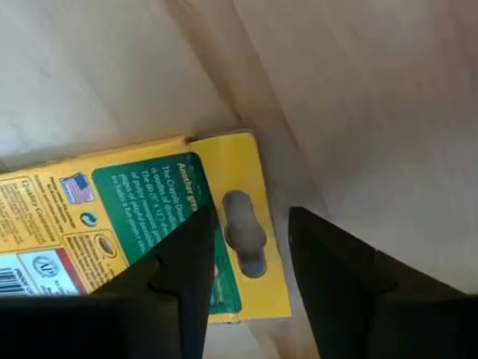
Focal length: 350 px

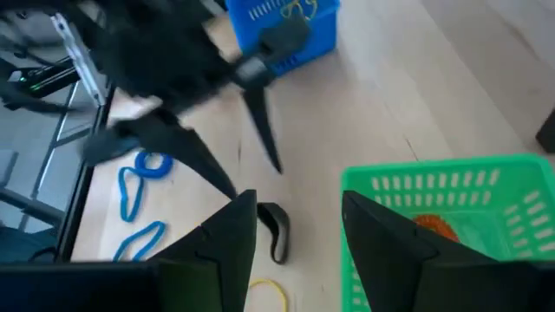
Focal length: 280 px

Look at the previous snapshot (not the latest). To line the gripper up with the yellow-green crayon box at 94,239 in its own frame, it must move 12 mm down.
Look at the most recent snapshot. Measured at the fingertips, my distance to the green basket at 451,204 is 149 mm.
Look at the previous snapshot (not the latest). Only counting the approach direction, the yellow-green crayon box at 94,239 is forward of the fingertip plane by 8 mm.
